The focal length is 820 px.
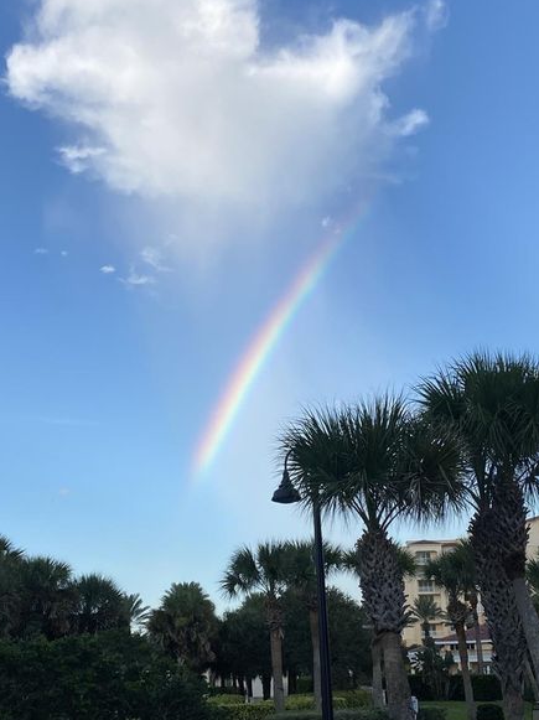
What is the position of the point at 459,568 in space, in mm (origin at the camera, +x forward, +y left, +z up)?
(33572, -7792, -8563)

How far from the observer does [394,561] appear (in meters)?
12.8

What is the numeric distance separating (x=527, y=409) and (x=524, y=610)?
3.17 meters

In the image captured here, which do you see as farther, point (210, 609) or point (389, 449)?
point (210, 609)

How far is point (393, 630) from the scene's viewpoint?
1237cm

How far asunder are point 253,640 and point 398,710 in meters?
39.5

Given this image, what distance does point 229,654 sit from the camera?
49961mm

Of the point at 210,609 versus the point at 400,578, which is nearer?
the point at 400,578

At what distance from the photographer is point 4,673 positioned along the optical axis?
23045mm

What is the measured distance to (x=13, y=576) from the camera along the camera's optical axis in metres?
33.2

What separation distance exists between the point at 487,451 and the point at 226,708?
22344 mm

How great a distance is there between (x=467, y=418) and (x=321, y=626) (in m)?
4.08

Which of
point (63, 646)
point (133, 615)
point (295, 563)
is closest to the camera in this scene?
point (63, 646)

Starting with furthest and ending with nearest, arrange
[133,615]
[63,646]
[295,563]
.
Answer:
[133,615], [295,563], [63,646]

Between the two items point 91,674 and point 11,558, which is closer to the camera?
point 91,674

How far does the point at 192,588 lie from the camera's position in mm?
42014

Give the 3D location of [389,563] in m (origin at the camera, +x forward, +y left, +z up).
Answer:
(12.67, -1.86, -3.15)

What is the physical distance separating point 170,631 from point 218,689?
5733 mm

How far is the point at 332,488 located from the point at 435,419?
256cm

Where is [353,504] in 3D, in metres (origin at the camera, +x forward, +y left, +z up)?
(12.78, -1.32, -2.27)

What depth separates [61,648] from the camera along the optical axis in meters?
24.0

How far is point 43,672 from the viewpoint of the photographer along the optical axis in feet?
77.0

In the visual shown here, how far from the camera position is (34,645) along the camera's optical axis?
23470 mm
